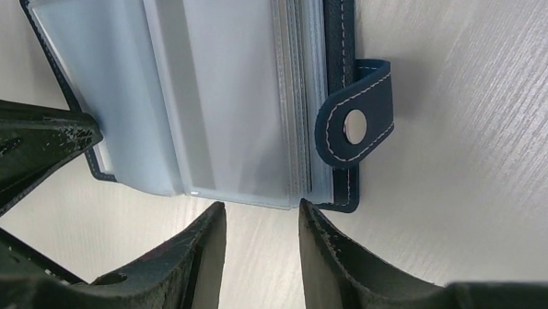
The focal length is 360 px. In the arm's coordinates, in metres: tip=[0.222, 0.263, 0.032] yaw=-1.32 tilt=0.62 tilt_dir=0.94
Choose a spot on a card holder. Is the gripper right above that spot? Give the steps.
Card holder: at (211, 66)
Where the gripper would land: (270, 199)
Error right in the image ~ -0.025 m
Error up in the image ~ 0.055 m
Image right, in the arm's axes = (cos(yaw), sin(yaw)) = (cos(-1.32), sin(-1.32)) = (0.248, -0.969)
Image up, in the arm's axes = (-sin(yaw), cos(yaw)) = (0.969, 0.248)
Move = error right * image right + error up * image up = -0.025 * (0.248, -0.969) + 0.055 * (0.969, 0.248) = (0.047, 0.038) m
Target = tip + move = (0.222, 0.263) + (0.047, 0.038) = (0.269, 0.301) m
Distance to move = sqrt(0.047**2 + 0.038**2) = 0.060 m
Lined up (within 0.02 m)? 0.060 >= 0.02, so no
